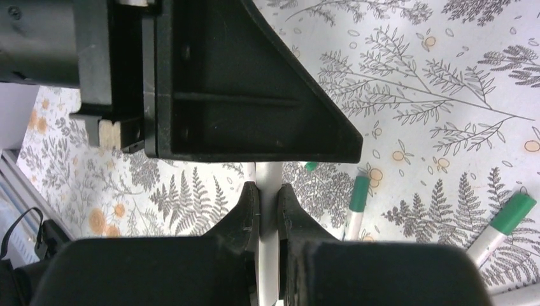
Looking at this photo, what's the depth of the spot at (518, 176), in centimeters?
19.9
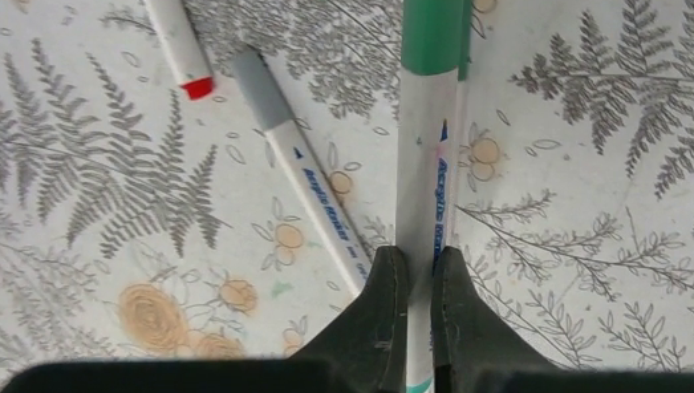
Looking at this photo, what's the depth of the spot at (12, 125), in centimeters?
29.6
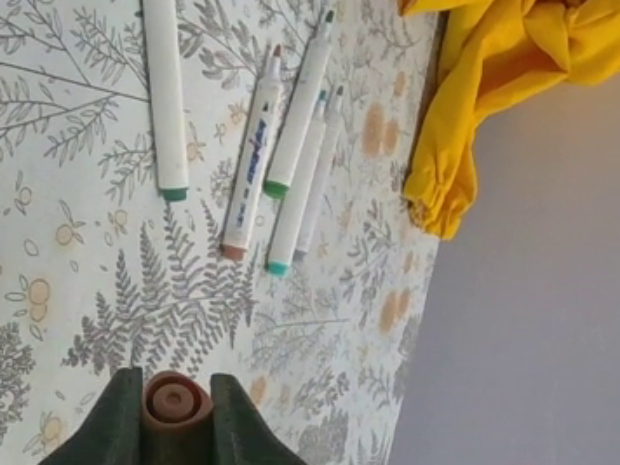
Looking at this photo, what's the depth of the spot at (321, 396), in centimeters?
55.6
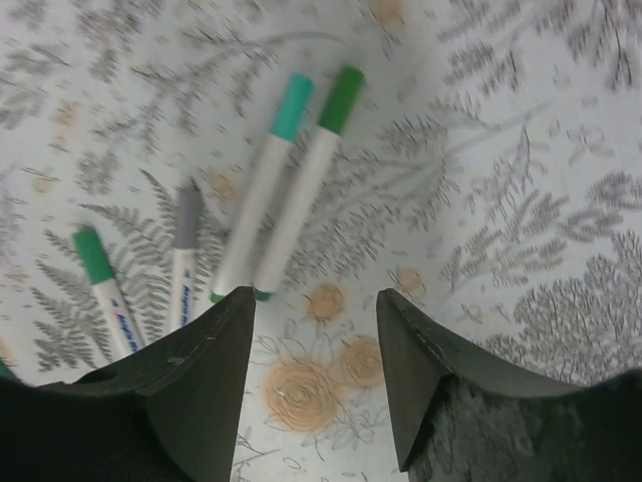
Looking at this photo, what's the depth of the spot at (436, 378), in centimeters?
7.7
